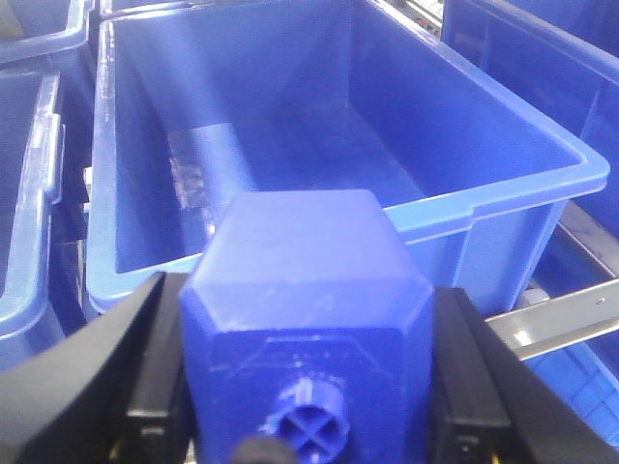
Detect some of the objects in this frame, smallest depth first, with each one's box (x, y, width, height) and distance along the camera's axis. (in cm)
- blue plastic bin: [0, 71, 65, 300]; 43.0 cm
- blue plastic bin: [87, 0, 521, 314]; 69.6 cm

